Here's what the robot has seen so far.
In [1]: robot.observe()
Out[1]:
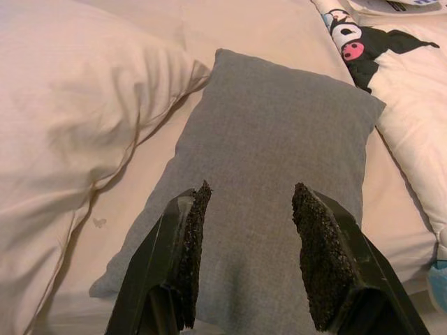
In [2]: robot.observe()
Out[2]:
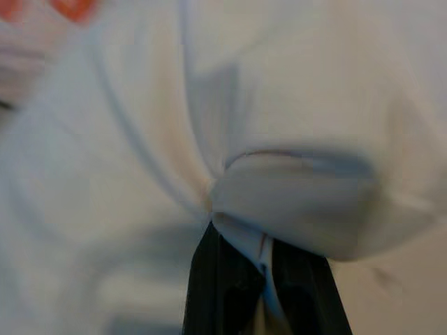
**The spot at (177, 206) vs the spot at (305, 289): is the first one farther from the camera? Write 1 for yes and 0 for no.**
1

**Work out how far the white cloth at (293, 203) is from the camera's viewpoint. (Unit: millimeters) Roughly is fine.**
66 mm.

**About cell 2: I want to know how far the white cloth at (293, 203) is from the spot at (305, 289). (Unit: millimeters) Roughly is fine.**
19 mm.

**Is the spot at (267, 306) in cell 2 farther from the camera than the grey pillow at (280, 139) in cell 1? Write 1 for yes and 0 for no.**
0

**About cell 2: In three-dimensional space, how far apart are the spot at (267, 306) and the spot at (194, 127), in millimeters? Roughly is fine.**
60 mm.

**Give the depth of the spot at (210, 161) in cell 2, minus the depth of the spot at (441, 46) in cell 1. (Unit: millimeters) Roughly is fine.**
-447 mm.

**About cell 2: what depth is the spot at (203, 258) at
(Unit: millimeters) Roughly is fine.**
66 mm.

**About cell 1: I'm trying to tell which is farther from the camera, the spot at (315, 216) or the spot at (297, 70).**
The spot at (297, 70).

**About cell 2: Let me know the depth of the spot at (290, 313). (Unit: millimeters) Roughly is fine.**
65 mm.

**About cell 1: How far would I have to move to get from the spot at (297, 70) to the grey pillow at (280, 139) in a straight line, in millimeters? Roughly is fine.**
160 mm.

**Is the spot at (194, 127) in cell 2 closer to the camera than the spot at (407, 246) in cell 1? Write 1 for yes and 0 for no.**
1

